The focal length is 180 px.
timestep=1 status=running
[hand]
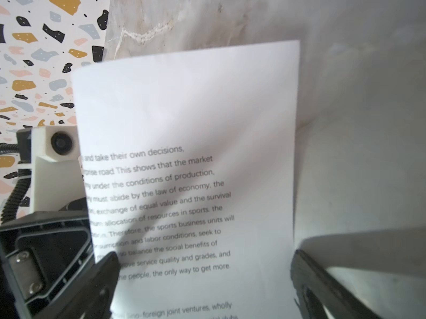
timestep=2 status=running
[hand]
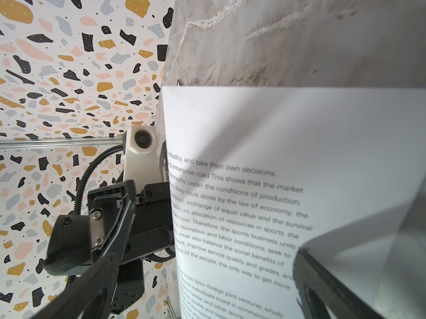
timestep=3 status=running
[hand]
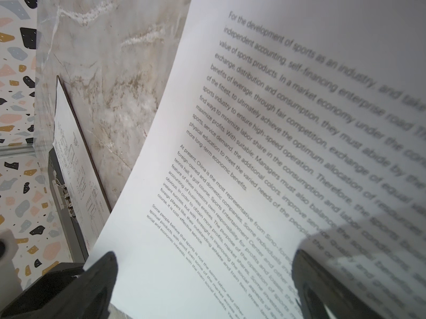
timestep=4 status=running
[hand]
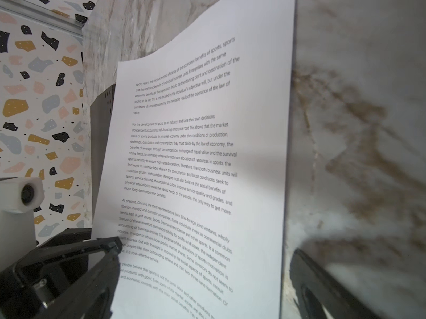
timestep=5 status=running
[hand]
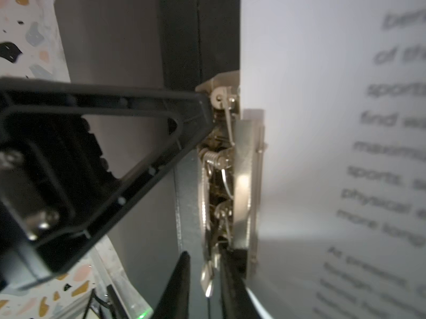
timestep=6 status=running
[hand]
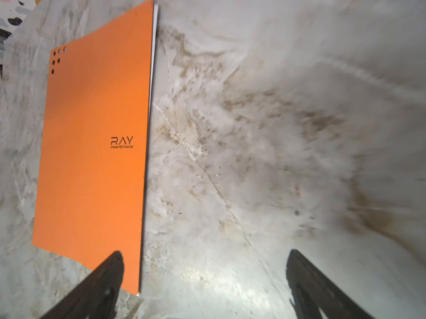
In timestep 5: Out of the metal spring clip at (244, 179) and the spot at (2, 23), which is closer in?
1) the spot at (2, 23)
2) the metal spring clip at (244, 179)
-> 2)
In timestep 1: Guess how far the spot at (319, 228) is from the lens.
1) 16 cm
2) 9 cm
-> 2)
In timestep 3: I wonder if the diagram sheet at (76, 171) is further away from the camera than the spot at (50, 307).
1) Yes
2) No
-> 1)
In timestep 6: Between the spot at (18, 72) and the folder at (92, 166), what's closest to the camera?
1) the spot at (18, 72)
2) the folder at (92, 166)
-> 2)
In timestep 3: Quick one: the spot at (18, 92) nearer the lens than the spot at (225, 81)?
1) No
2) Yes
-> 1)
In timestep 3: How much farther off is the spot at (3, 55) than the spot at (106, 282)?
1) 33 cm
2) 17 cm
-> 1)
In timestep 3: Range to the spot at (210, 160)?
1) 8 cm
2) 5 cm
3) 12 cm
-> 3)
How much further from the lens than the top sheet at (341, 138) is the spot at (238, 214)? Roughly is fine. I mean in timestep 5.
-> 3 cm.
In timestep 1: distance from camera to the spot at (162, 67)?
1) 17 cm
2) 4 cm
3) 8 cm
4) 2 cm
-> 3)
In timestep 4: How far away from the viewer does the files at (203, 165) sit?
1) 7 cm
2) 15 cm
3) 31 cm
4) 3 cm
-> 2)
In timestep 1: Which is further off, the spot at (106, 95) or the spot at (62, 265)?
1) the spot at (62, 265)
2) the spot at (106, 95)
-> 1)
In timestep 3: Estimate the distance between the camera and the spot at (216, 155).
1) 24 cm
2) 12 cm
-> 2)
